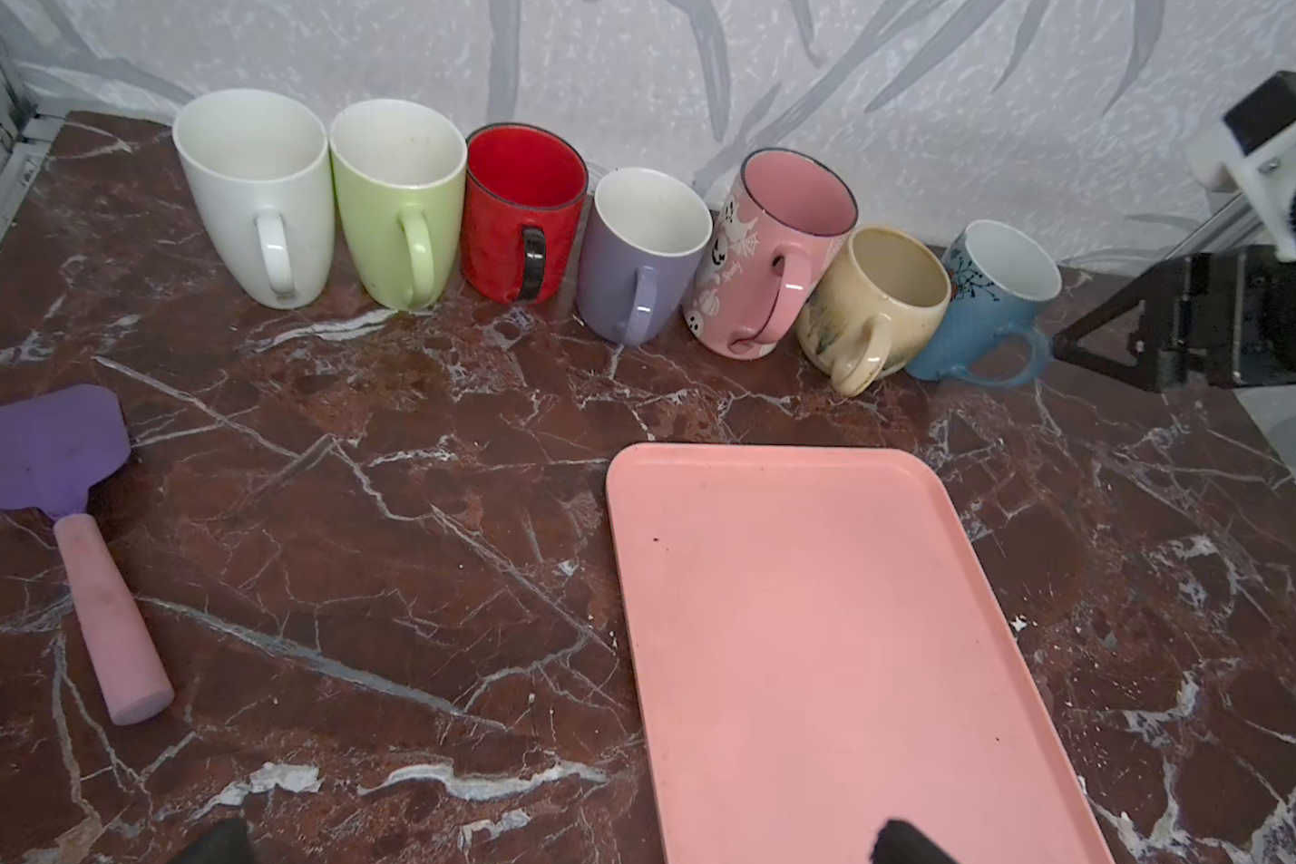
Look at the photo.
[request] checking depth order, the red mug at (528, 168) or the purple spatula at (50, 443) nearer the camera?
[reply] Pretty sure it's the purple spatula.
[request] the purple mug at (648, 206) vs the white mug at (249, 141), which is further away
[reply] The purple mug, I'd say.
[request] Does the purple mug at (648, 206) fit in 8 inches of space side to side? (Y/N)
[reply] Y.
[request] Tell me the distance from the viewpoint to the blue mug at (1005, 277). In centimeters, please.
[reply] Roughly 49.6 centimeters from the viewpoint.
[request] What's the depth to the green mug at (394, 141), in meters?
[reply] The camera is 0.407 meters from the green mug at (394, 141).
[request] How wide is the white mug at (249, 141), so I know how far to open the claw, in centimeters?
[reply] Close to 7.9 centimeters.
